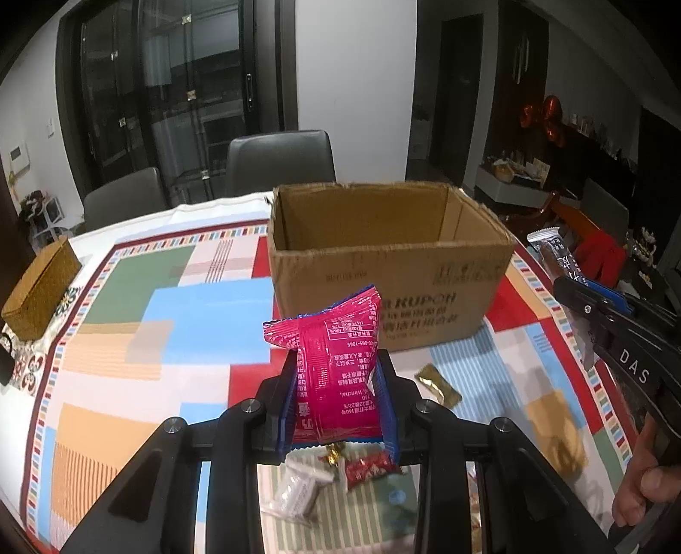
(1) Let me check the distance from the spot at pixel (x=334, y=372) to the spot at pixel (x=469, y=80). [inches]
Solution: Roughly 125.1 in
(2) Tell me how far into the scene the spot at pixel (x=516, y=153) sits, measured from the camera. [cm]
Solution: Roughly 197.7 cm
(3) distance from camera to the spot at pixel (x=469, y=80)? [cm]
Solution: Roughly 198.3 cm
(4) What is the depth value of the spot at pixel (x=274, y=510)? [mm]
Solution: Roughly 149 mm
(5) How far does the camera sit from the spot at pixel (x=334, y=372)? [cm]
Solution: Roughly 9.4 cm
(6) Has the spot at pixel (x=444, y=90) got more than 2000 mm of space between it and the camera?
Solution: Yes
